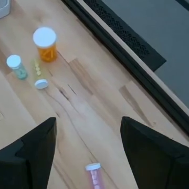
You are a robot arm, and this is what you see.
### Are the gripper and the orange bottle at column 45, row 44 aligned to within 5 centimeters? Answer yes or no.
No.

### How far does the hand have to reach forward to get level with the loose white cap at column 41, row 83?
Approx. 23.8 centimeters.

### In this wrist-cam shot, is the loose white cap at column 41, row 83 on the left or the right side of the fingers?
Left.

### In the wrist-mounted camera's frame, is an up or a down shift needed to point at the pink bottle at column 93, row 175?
Down.

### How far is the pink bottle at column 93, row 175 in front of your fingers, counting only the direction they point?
Approx. 14.5 centimeters.

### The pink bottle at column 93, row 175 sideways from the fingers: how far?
2.6 centimeters right.

